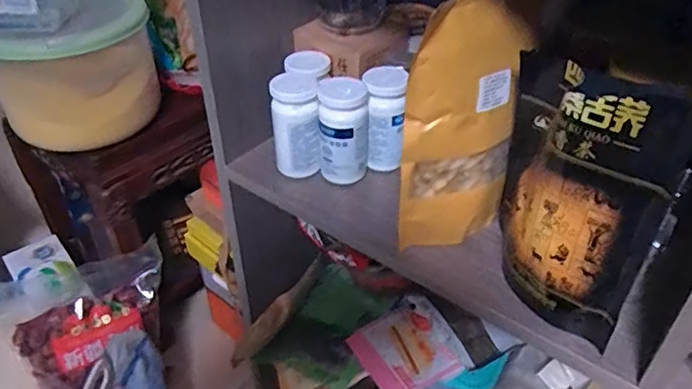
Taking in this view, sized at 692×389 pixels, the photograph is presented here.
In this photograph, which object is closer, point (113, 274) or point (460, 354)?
point (460, 354)

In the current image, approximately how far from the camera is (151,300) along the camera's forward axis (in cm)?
115.6

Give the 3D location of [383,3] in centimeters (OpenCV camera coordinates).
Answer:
(4.2, -21.4, 63.6)

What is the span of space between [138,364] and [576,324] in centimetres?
87.5

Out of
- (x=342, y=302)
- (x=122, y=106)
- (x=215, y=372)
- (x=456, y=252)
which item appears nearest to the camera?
(x=456, y=252)

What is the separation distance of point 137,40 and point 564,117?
0.931 meters

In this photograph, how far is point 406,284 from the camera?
81.5 cm

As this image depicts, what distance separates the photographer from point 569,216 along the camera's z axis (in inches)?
16.12

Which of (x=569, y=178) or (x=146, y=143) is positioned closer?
(x=569, y=178)

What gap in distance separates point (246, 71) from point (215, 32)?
0.070m

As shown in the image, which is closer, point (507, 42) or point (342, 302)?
point (507, 42)

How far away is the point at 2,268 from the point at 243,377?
0.610 meters

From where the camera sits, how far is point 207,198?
47.94 inches

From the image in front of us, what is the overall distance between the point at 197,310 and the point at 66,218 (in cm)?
38.2

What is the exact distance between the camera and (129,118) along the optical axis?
1015mm

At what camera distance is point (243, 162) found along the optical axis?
0.657m

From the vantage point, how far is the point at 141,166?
1.073 meters

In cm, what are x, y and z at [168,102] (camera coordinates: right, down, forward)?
(-35.0, -18.3, 111.8)

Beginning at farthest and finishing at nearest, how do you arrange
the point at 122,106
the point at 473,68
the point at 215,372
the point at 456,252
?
1. the point at 215,372
2. the point at 122,106
3. the point at 456,252
4. the point at 473,68

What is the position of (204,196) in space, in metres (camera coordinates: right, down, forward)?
(-0.302, 0.004, 1.209)

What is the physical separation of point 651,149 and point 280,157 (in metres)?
0.367

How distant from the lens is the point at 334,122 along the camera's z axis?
0.568 metres

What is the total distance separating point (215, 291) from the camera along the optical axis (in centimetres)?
133.5
